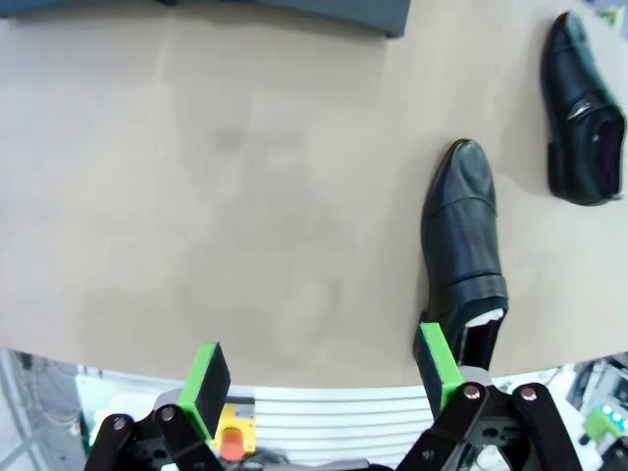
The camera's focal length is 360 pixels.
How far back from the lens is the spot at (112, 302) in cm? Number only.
34
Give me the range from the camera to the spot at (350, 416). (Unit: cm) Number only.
58
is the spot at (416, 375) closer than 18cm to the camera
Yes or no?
no
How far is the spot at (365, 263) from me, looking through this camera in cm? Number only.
38
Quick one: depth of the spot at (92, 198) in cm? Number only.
31
